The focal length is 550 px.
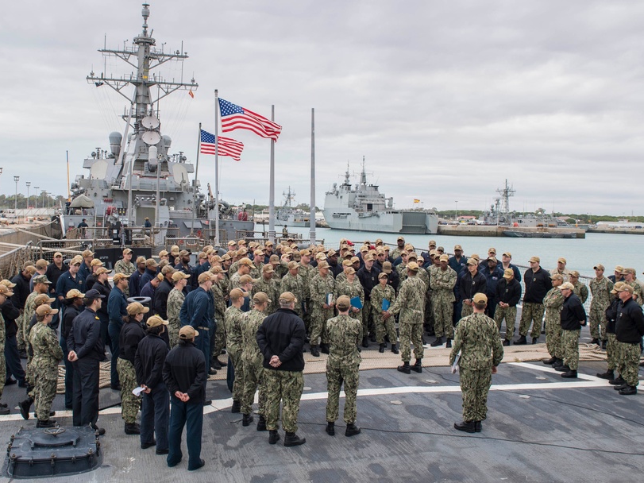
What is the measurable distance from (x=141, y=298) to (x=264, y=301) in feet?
9.39

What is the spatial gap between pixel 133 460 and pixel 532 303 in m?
8.00

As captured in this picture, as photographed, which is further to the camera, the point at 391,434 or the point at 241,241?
the point at 241,241

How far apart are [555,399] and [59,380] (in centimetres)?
691

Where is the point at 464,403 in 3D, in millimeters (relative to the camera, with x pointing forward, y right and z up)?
(6457, 1672, -1900)

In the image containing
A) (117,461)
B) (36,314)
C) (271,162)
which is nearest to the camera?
(117,461)

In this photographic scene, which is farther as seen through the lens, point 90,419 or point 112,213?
point 112,213

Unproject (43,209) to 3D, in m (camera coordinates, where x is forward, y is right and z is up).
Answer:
(64.26, -32.40, 3.74)

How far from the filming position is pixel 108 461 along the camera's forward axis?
551 centimetres

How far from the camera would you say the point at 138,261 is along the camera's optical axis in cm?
976

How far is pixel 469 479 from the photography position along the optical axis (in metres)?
5.25

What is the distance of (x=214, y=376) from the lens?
8441 millimetres

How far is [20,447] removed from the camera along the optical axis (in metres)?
5.39

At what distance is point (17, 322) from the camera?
317 inches

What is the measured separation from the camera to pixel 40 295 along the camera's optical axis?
252 inches

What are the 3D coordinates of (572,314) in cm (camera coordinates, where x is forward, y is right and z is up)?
(843, 383, -112)

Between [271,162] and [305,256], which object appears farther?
[271,162]

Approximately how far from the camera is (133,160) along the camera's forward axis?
2610 cm

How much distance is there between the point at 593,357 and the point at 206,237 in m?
17.0

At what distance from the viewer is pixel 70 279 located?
347 inches

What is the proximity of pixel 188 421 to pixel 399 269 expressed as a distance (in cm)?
660

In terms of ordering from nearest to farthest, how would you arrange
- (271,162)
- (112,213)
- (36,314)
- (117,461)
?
(117,461), (36,314), (271,162), (112,213)

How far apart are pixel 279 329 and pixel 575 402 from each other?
4393mm
